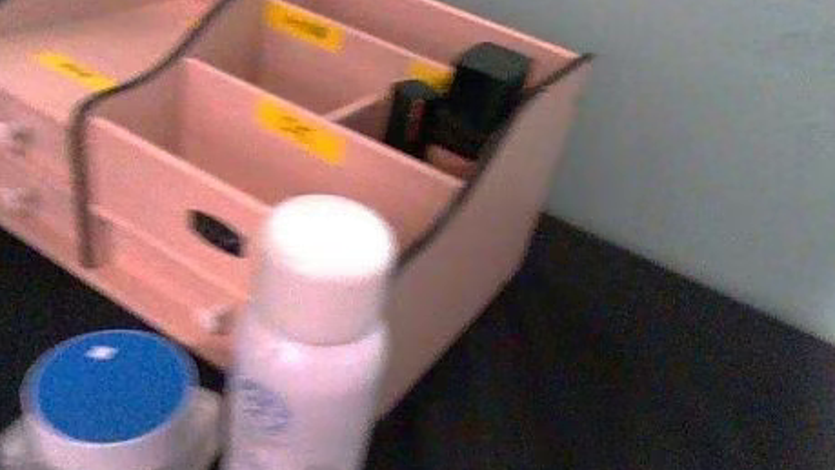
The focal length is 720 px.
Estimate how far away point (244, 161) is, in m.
0.35
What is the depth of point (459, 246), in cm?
30.9
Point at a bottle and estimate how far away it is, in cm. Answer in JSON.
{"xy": [304, 383], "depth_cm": 18.8}
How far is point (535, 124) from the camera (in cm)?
32.5
